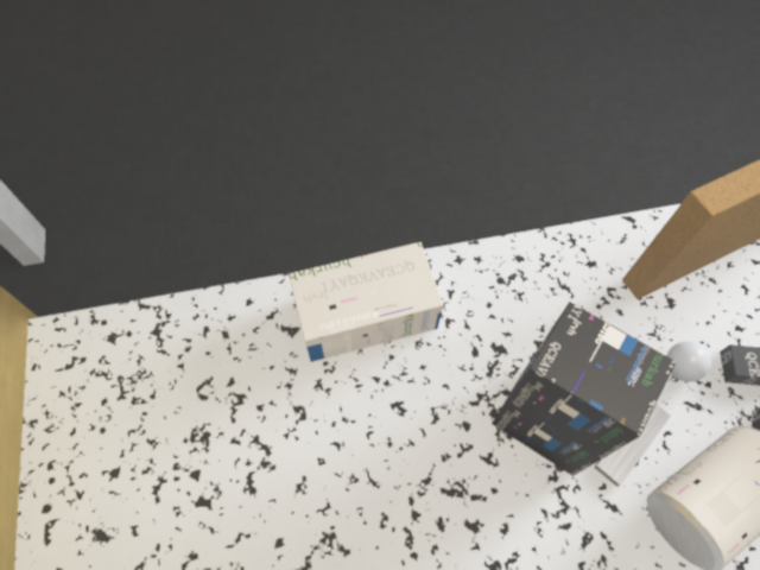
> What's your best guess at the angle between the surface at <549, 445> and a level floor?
90°
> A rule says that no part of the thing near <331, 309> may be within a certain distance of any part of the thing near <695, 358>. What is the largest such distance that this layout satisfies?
22.5 centimeters
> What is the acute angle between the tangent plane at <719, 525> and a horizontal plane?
9°
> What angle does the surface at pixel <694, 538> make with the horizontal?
90°
